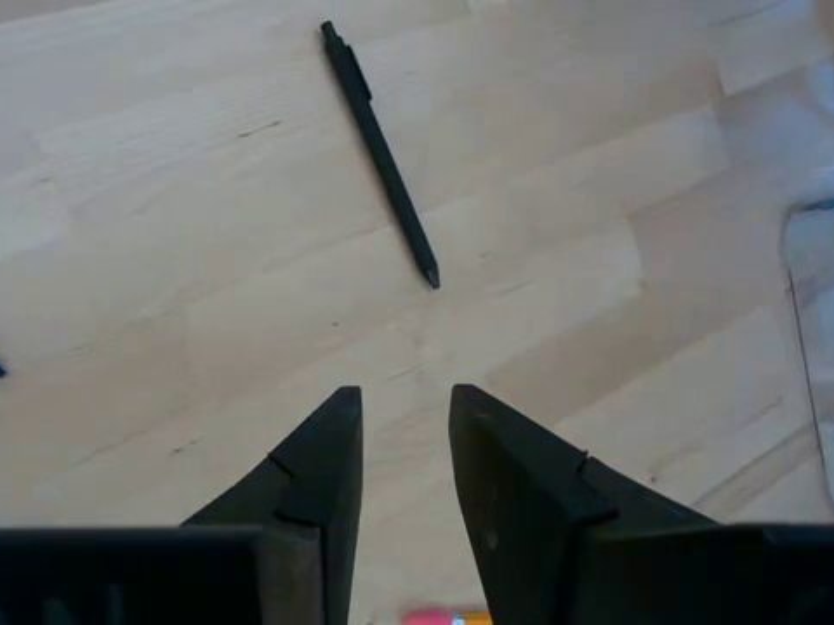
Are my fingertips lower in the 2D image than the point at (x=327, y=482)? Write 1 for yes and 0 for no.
0
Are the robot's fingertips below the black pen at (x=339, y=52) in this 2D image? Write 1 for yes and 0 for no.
1
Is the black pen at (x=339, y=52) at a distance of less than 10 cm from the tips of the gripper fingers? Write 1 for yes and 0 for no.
0
